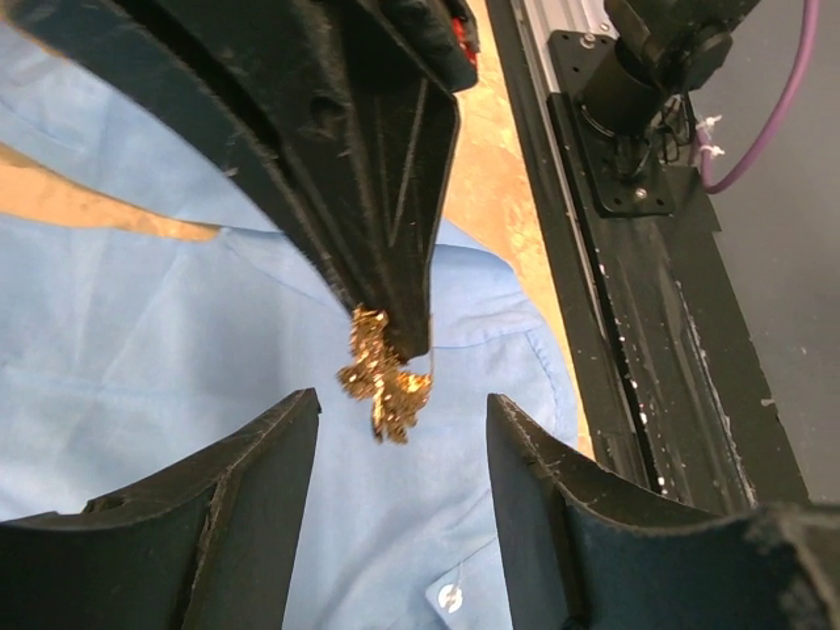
Prompt: If the right half of the photo were blacked out, could you still see the part of the light-blue garment seen at (147,344)?
Response: yes

Prompt: If a marble started at the light-blue garment seen at (147,344) and rolled straight toward the left edge of the photo, would it cross the photo's centre line?
Response: no

